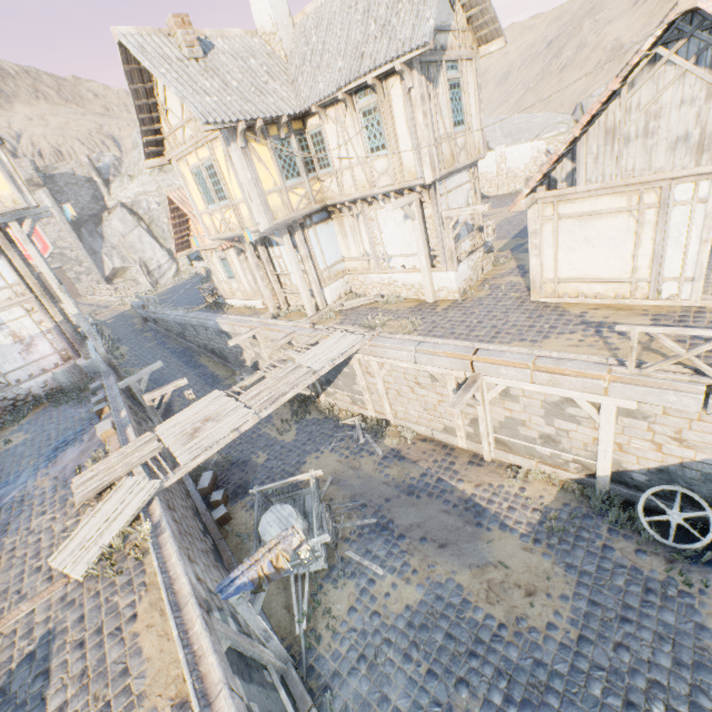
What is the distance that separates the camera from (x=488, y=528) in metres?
8.62

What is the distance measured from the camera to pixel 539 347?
8805 millimetres

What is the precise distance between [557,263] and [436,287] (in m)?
4.00

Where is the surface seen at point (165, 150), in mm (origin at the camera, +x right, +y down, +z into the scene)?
(-7001, -7531, 13062)

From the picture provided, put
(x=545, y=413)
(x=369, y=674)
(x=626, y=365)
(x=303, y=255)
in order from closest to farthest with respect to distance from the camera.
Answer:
(x=369, y=674) → (x=626, y=365) → (x=545, y=413) → (x=303, y=255)

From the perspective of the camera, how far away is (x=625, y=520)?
7.96 metres

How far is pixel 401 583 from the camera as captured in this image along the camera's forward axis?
8.09 m

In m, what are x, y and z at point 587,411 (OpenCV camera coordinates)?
(5.07, 1.20, 7.78)

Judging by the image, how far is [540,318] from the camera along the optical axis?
9.98 metres

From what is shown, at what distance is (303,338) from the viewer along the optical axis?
44.8ft

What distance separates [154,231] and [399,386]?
48.2 m

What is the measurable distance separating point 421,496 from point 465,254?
8.58 meters

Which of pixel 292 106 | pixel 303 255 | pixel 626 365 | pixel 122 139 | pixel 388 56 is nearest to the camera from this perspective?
pixel 626 365

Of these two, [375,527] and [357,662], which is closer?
[357,662]

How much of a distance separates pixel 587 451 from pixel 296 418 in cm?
1023

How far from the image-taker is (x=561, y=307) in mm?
10188

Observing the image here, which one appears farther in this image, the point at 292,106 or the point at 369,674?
the point at 292,106

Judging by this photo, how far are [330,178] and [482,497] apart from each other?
37.9 feet

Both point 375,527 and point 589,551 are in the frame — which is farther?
point 375,527

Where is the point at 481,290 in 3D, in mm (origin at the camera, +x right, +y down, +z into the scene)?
(4474, -2327, 12727)

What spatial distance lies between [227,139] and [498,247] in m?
12.0

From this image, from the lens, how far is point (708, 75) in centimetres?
659

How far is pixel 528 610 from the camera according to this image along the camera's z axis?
702 centimetres
